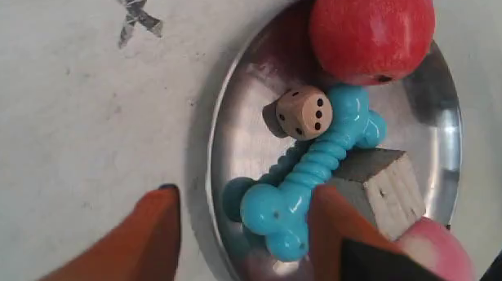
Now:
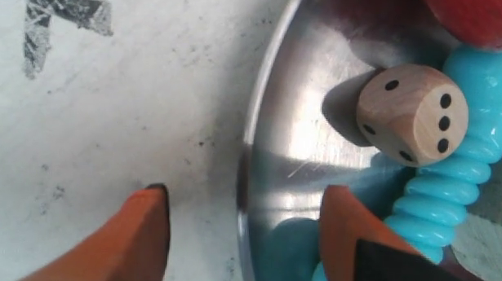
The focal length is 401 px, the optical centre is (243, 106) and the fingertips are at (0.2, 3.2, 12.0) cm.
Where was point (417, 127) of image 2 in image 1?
[304, 112]
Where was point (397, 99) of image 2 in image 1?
[296, 99]
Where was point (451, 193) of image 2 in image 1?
[324, 161]
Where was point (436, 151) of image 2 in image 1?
[314, 128]
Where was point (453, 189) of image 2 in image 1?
[325, 159]
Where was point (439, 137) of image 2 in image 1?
[315, 121]
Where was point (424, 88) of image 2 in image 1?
[309, 93]
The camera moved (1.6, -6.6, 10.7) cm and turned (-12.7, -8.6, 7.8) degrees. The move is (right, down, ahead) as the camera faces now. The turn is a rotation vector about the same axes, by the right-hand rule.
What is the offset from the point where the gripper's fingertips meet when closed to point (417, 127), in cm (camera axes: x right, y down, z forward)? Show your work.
Match in image 1: (304, 112)
Lens distortion: small
Corrected for the turn = (304, 112) rotated by (12.7, 8.6, -7.8) degrees = (364, 7)
Shift in y = 7 - 127 = -120 px
Pixels from centre = 7 - 106 = -99 px
Depth = (focal length × move down - pixels from centre × move ahead) / shift = (401 × (-6.6) - (-99) × 10.7) / (-120) = (-2646.6 - (-1059.3)) / (-120) = -1587.3 / (-120) = 13.2 cm
Right of the camera = (x - centre x) × depth / focal length = (417 - 243) × 13.2 / 401 = 5.7 cm
Down from the camera = (y - centre y) × depth / focal length = (127 - 106) × 13.2 / 401 = 0.7 cm
Offset = (right, down, depth) - fingertips = (5.7, 0.7, 13.2) - (0.2, 3.2, 12.0) = (5.5, -2.5, 1.2) cm
Between the fingers? no
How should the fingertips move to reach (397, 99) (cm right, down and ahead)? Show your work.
Match in image 1: (296, 99)
Lens distortion: small
Corrected for the turn = (296, 99) rotated by (12.7, 8.6, -7.8) degrees = (354, -5)
Shift in y = -5 - 99 = -104 px
Pixels from centre = -5 - 106 = -111 px
Depth = (focal length × move down - pixels from centre × move ahead) / shift = (401 × (-6.6) - (-111) × 10.7) / (-104) = (-2646.6 - (-1187.7)) / (-104) = -1458.9 / (-104) = 14.0 cm
Right of the camera = (x - centre x) × depth / focal length = (397 - 243) × 14.0 / 401 = 5.4 cm
Down from the camera = (y - centre y) × depth / focal length = (99 - 106) × 14.0 / 401 = -0.2 cm
Offset = (right, down, depth) - fingertips = (5.4, -0.2, 14.0) - (0.2, 3.2, 12.0) = (5.2, -3.4, 2.0) cm
Between the fingers? no
